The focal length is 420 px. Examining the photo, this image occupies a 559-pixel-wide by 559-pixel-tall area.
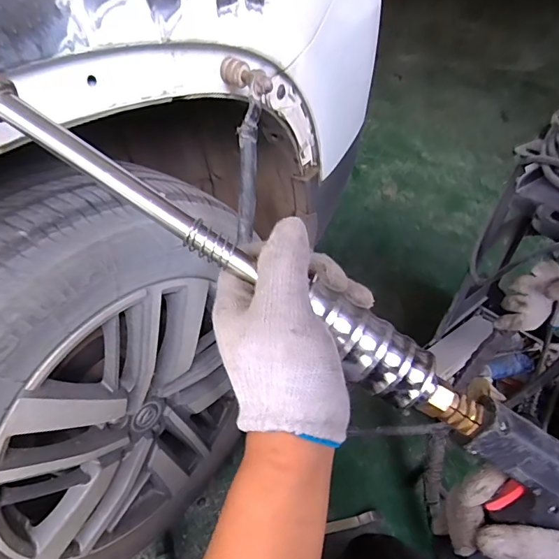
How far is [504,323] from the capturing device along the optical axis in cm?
67.7

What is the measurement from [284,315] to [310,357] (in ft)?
0.086

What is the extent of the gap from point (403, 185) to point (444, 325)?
4.276 feet

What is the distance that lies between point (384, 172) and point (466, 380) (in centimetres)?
166.6

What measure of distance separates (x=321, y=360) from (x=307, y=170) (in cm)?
56.5

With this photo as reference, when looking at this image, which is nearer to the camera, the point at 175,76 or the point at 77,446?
the point at 175,76

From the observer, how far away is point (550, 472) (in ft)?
0.845

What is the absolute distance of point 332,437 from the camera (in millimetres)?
231

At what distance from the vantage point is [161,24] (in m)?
0.407

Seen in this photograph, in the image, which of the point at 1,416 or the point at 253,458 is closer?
the point at 253,458

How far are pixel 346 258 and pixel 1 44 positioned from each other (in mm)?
1423

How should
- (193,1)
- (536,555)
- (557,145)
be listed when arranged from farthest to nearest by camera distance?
(557,145) > (193,1) > (536,555)

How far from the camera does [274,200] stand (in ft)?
2.682

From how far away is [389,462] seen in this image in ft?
3.084

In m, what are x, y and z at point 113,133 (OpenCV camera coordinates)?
(-0.264, -0.223, 0.764)

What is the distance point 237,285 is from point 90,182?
0.333 m

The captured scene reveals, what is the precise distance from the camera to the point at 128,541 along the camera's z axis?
0.738m

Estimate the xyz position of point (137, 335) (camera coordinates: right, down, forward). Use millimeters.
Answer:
(-190, 83, 585)

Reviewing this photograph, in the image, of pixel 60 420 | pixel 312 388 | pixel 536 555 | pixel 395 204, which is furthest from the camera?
pixel 395 204

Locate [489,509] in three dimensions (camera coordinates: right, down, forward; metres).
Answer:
(0.166, 0.181, 0.293)

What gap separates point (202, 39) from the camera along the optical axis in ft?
1.473

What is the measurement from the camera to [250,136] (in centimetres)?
49.8

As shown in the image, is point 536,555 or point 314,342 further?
point 536,555
